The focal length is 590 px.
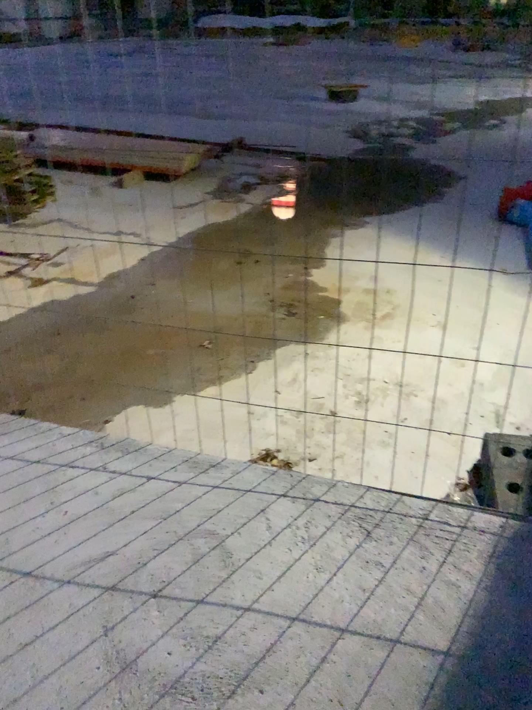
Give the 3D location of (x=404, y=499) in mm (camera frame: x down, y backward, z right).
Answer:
(501, -1943, 461)

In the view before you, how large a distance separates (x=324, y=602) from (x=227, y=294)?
2670 millimetres

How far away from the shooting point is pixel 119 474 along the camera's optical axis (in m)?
2.14

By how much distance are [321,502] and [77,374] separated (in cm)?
177

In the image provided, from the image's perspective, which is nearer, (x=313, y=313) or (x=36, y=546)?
(x=36, y=546)

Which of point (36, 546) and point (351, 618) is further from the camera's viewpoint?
point (36, 546)

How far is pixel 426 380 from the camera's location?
3049mm

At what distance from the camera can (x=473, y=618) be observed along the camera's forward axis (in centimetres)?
154

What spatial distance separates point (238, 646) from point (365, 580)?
401 mm

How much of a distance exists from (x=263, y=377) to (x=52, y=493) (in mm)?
1323

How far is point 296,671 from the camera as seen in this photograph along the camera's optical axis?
4.78 ft

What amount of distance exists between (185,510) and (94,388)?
131cm

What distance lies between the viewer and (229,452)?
8.86 ft

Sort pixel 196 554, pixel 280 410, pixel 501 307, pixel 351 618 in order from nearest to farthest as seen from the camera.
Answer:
pixel 351 618
pixel 196 554
pixel 280 410
pixel 501 307

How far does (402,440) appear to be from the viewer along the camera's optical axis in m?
2.64

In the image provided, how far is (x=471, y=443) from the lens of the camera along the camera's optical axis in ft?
8.64

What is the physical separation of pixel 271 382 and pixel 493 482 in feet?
4.00

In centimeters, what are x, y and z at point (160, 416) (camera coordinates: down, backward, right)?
(33, -280, -50)

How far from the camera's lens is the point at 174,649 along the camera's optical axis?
1.52 metres

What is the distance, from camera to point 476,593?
1.60 metres

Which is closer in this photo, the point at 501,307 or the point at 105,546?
the point at 105,546

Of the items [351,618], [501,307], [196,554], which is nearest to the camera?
[351,618]

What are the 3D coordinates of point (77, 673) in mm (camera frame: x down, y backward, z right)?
(822, -1482, -472)
